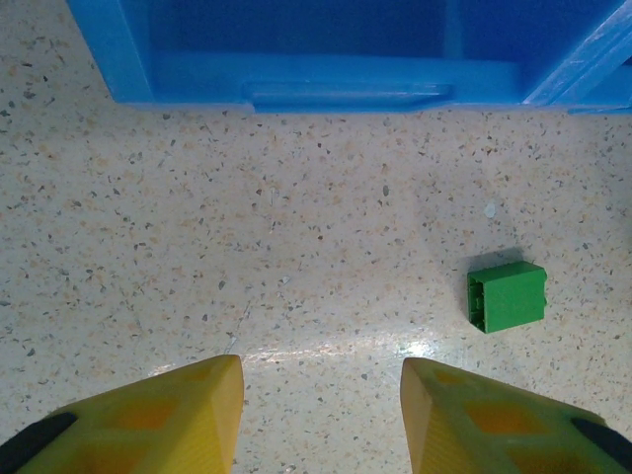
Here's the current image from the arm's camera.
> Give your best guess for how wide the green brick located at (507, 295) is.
1.7 in.
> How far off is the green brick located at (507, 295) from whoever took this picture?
8.2 in.
